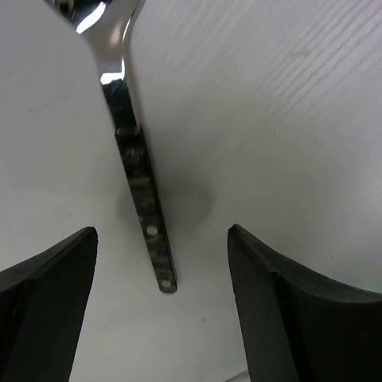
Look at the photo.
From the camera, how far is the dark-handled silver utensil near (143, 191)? 157 mm
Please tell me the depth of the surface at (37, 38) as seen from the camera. 125 mm
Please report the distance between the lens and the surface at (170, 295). 214 mm
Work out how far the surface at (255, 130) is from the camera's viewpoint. 147 mm
